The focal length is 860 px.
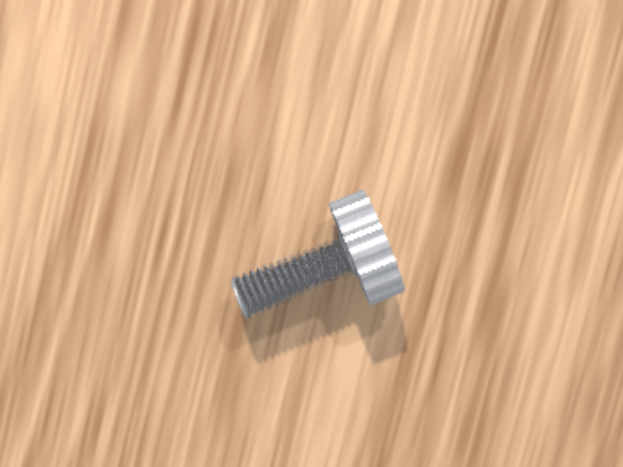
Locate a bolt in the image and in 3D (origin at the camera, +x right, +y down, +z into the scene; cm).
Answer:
[349, 254], at (1.0, 0.5, 22.2)

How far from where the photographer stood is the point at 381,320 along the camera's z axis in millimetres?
247

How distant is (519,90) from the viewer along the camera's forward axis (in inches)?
9.37

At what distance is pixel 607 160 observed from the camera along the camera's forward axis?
24.3cm

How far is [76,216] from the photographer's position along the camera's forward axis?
0.773ft
